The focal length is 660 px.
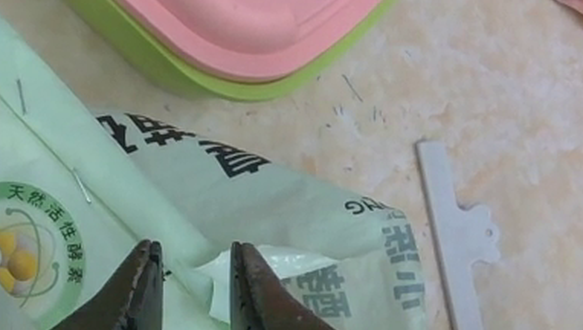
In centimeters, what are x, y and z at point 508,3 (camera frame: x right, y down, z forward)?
(18.8, -14.1, 61.3)

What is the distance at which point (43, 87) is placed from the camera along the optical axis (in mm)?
200

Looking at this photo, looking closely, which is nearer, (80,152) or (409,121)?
(80,152)

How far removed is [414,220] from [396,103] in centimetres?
9.0

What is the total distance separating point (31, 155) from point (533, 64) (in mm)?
516

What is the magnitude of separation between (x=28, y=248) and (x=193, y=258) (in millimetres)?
51

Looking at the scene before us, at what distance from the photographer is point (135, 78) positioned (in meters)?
0.410

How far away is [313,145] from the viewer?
0.472m

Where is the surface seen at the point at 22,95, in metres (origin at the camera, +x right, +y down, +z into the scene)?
(-0.083, -0.022, 0.195)

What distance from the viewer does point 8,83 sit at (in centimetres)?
19.4

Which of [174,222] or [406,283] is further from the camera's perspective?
[406,283]

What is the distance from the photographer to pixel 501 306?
531 millimetres

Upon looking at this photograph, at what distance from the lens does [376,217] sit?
0.245 m

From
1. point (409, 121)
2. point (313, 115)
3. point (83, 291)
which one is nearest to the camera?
point (83, 291)

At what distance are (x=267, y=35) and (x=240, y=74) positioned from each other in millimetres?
24

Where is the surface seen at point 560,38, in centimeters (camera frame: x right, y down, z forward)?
(24.1, -11.4, 64.1)

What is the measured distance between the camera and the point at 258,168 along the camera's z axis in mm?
252

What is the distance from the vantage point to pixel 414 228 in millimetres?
503

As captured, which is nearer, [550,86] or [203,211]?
[203,211]

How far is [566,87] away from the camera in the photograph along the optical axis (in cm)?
62.9

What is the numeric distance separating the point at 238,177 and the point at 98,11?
0.531 ft

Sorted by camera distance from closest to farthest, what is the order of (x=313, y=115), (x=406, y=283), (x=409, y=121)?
(x=406, y=283), (x=313, y=115), (x=409, y=121)
